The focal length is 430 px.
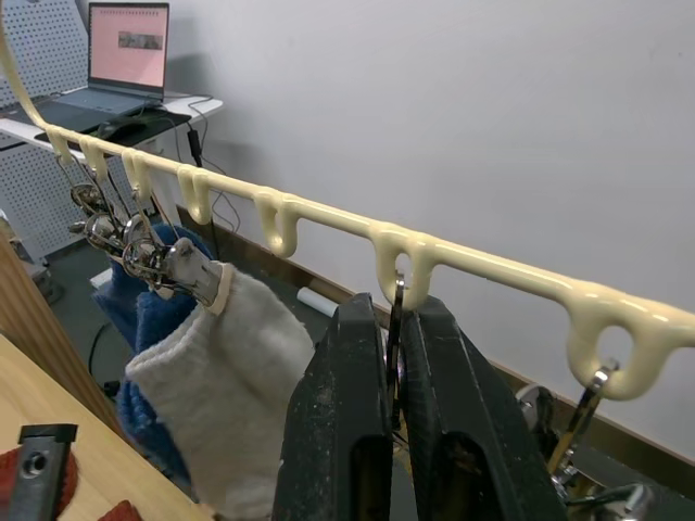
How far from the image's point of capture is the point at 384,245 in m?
0.087

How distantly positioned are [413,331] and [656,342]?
0.130 feet

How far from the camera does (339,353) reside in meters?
0.072

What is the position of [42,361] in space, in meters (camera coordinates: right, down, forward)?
(-0.355, 0.122, 0.479)

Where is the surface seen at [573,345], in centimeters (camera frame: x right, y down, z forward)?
(4.5, 1.8, 8.4)

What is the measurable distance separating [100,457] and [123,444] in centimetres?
1.7

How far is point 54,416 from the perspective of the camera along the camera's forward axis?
352 millimetres

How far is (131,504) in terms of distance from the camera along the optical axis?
291mm

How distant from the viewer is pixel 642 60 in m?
0.601

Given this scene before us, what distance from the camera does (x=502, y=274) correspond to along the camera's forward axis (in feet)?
0.275

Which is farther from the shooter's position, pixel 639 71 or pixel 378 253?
pixel 639 71

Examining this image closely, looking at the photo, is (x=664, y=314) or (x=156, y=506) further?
(x=156, y=506)

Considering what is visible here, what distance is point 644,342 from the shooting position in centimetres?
6.9

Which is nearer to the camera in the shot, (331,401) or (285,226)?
(331,401)

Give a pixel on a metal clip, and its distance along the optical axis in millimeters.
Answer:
(396, 308), 85 millimeters

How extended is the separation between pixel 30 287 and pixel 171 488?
0.304 meters

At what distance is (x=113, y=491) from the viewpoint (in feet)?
0.985

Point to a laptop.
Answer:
[129, 48]

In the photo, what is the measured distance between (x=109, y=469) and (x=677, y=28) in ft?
2.685
